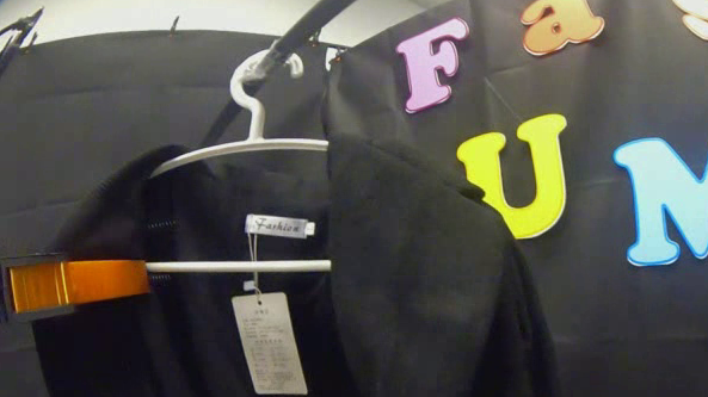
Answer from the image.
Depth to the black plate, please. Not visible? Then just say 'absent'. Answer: absent
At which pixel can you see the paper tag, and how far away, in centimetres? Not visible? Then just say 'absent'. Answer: (269,341), 28.6 centimetres
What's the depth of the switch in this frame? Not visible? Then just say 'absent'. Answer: absent
